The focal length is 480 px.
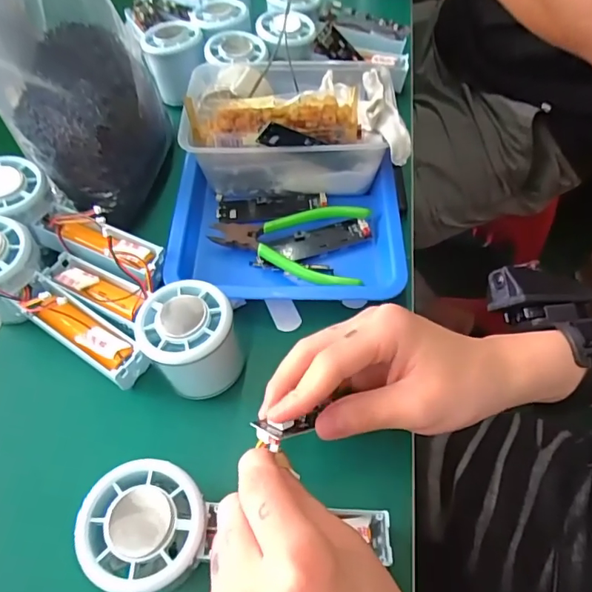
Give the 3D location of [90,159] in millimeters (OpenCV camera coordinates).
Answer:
(-148, -99, 348)

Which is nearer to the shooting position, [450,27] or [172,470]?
[172,470]

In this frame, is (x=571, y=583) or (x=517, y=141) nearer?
(x=571, y=583)

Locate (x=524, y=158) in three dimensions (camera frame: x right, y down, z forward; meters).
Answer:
(0.311, -0.187, 0.660)

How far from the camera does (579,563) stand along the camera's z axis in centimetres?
30.6

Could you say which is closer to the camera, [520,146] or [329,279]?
[329,279]

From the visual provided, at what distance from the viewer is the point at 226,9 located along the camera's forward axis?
0.486 meters

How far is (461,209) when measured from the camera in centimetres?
70.7

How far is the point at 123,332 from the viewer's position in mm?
316

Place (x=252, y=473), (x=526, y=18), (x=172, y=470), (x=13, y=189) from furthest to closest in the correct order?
(x=526, y=18) > (x=13, y=189) > (x=172, y=470) > (x=252, y=473)

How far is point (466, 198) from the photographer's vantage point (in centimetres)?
69.9

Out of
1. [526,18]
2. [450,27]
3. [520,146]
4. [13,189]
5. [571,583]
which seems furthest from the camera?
[450,27]

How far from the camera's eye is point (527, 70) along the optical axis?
64.0 centimetres

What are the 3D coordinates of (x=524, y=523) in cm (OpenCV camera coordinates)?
(16.0, 15.9, 34.1)

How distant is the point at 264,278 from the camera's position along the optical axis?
1.236 ft

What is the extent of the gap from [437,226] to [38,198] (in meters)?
0.553

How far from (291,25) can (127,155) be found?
8.45 inches

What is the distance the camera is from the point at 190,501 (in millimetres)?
237

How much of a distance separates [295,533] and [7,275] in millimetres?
247

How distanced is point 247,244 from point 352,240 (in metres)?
0.084

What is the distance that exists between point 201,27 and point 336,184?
0.701 feet

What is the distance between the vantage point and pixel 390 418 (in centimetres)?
25.8

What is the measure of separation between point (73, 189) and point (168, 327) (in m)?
0.158
